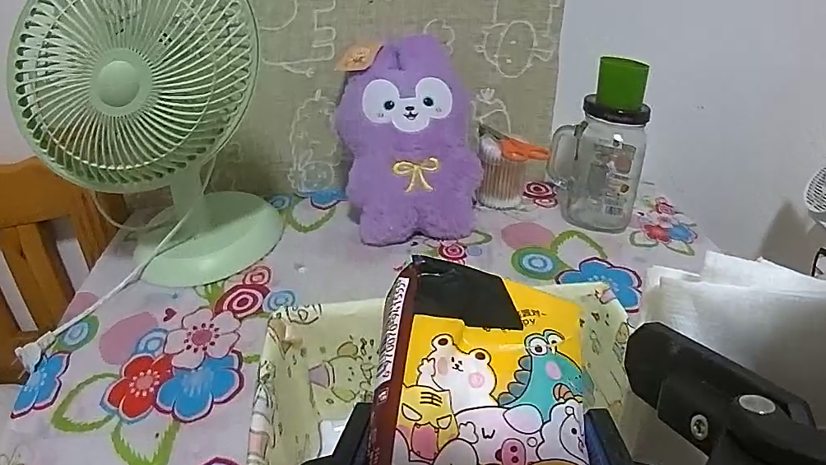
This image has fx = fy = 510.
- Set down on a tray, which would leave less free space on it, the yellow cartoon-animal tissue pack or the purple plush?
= the purple plush
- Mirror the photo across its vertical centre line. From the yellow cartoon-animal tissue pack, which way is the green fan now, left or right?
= right
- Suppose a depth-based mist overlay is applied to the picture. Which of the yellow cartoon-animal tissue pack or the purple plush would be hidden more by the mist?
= the purple plush
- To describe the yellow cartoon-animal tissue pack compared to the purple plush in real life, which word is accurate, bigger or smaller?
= smaller
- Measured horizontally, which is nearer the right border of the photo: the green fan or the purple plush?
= the purple plush
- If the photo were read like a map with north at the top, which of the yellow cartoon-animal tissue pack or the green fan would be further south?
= the yellow cartoon-animal tissue pack
